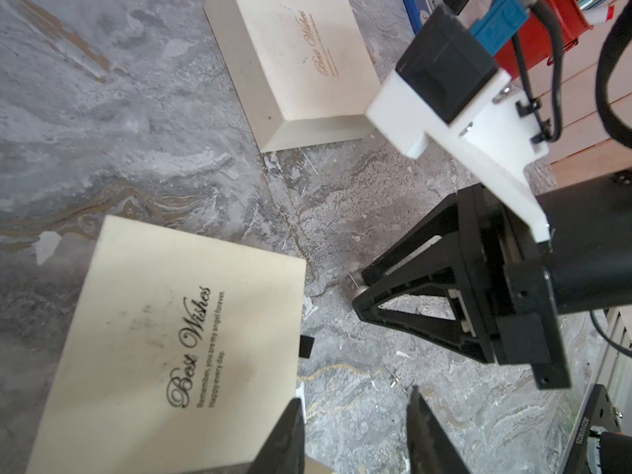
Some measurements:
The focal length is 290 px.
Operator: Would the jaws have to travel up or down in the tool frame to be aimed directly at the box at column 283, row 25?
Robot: Up
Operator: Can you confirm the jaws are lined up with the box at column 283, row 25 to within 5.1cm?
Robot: No
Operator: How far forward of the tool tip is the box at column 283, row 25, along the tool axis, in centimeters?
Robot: 13.9cm
